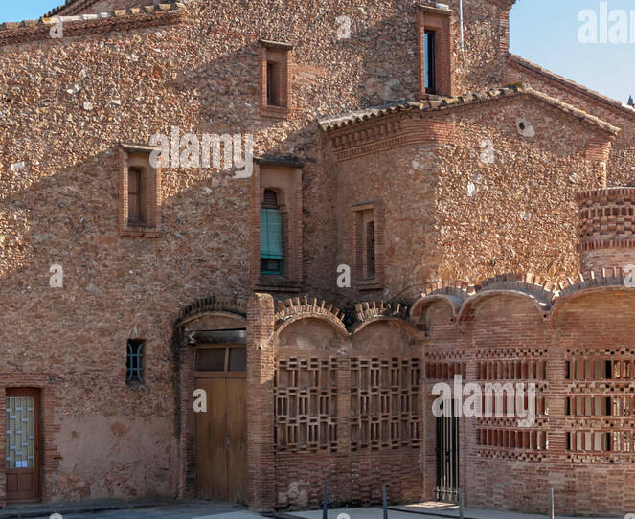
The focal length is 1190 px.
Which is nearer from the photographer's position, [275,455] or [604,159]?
[275,455]

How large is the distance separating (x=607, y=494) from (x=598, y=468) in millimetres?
427

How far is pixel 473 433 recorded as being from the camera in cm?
2130

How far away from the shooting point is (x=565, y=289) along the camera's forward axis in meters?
20.1

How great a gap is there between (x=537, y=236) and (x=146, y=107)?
822cm

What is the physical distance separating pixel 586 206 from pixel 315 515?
282 inches

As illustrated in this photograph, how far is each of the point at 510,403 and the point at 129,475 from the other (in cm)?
692

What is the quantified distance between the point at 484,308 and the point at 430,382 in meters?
1.97

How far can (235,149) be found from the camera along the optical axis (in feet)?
77.0

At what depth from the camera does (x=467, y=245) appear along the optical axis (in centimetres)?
2323

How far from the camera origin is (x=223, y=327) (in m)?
21.9

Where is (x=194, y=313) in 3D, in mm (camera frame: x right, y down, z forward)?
(-2265, 1002, 22060)

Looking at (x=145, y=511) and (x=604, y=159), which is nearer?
(x=145, y=511)

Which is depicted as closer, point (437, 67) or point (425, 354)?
point (425, 354)

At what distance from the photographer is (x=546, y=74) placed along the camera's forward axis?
28.3 m

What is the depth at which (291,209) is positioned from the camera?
2423 cm

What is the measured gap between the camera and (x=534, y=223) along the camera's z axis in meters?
24.3

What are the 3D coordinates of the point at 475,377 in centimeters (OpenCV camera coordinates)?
(273, 205, 2130)

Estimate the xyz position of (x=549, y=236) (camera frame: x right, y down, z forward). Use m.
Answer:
(4.62, -0.47, 24.51)

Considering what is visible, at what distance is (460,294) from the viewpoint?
2171cm

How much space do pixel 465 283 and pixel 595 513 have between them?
5.01 metres
